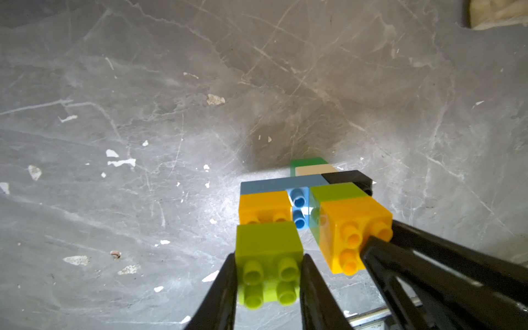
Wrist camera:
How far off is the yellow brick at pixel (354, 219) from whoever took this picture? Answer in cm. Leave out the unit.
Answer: 9.1
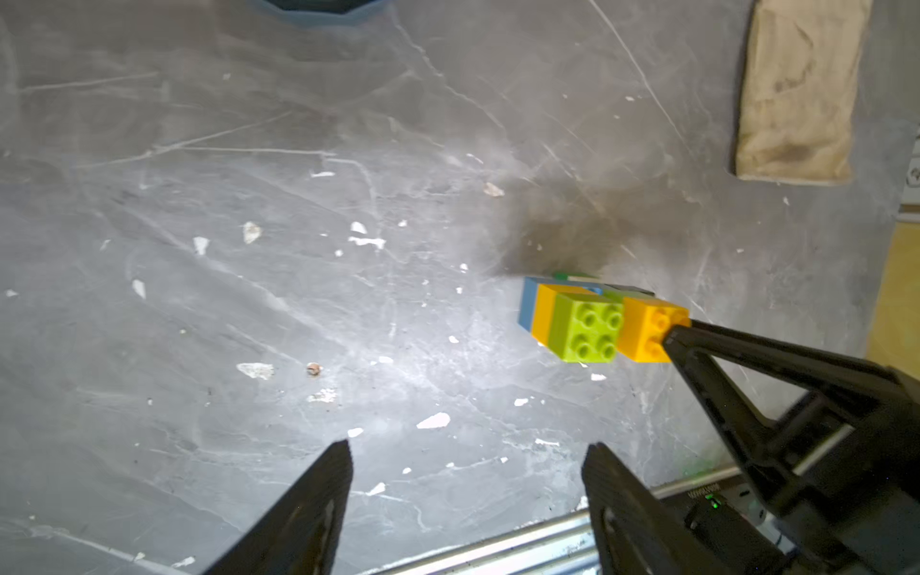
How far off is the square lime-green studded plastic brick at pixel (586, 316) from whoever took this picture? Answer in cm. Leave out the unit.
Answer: 18.1
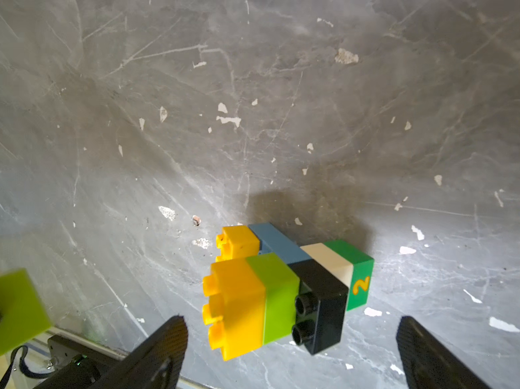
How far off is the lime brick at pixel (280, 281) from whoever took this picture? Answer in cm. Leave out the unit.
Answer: 11.2
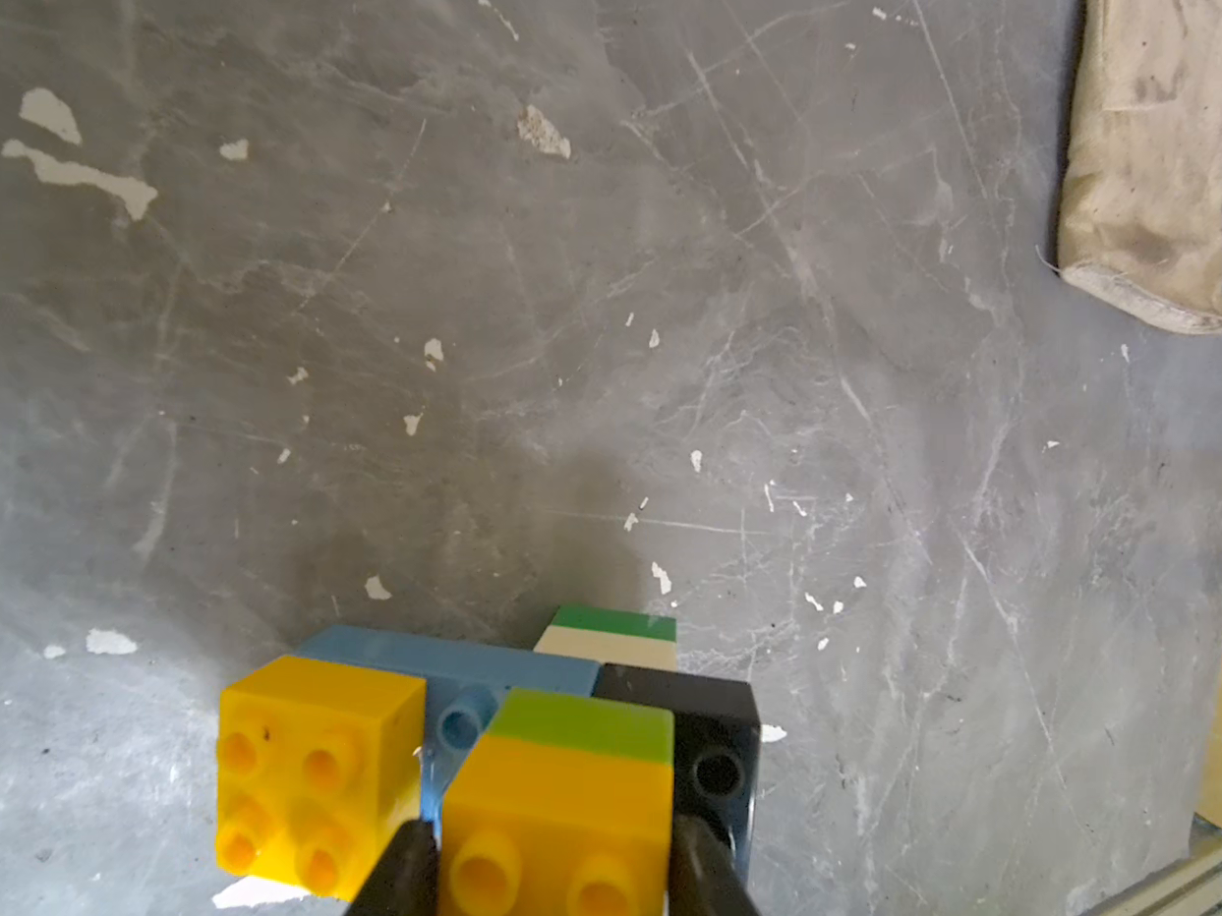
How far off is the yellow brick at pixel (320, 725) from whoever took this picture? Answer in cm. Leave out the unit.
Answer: 10.8
